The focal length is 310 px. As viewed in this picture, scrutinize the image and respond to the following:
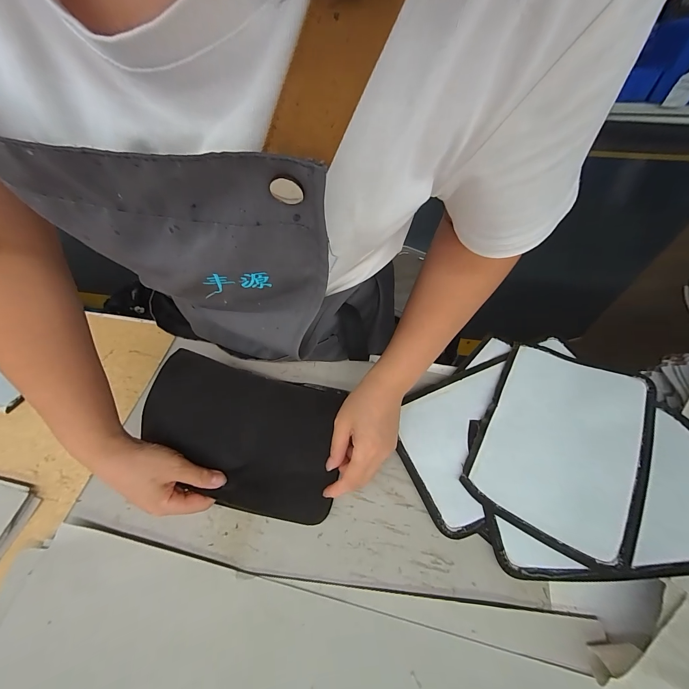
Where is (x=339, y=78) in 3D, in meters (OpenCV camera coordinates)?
(-0.002, -0.098, 0.116)

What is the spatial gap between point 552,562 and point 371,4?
0.408 metres

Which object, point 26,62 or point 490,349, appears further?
point 490,349

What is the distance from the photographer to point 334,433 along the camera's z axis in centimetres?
33.4

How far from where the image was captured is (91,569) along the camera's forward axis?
30.8cm

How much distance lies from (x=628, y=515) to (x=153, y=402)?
0.486 metres

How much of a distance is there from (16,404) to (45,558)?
22.0cm

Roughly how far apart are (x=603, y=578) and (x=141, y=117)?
459 millimetres

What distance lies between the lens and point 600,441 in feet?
1.110

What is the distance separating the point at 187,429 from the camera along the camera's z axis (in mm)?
345

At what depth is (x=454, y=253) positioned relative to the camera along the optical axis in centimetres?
29.3

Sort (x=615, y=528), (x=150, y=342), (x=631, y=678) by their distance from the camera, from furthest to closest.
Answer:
(x=150, y=342) > (x=615, y=528) > (x=631, y=678)

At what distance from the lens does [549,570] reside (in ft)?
0.938

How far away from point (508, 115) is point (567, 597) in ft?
1.235

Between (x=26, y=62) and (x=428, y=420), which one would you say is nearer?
(x=26, y=62)

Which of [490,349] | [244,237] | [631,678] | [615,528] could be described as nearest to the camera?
[244,237]

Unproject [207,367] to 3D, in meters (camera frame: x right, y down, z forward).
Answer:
(-0.162, 0.028, 0.368)

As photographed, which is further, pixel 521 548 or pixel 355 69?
pixel 521 548

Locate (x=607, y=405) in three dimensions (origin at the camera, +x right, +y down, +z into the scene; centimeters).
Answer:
(30.0, 7.0, 35.6)

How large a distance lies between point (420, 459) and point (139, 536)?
1.012 feet

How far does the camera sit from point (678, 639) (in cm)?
23.5

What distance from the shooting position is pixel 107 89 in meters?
0.130

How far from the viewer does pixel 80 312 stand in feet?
0.966
